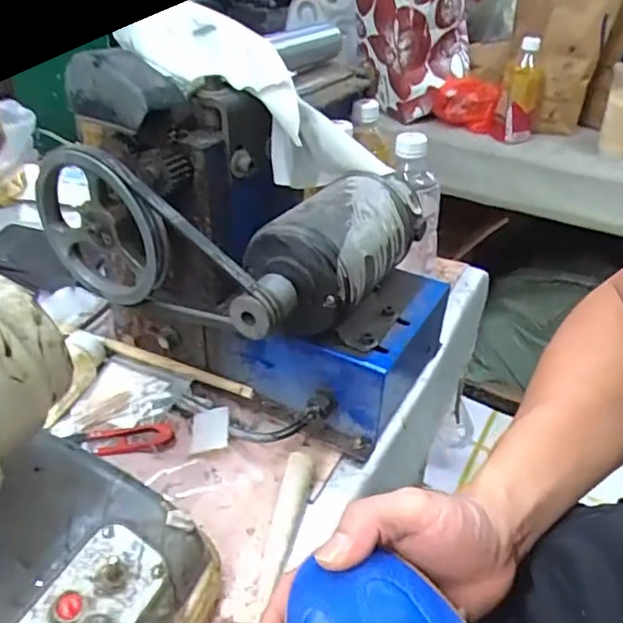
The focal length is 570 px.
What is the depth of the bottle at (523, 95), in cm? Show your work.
Edge pixels: (523, 36), (523, 141)
Physical span ≈ 18.9 cm
Span in the image = 141 - 36 = 105 px
Depth = focal length × physical span / span in the image = 570 × 18.9 / 105 = 102.6 cm
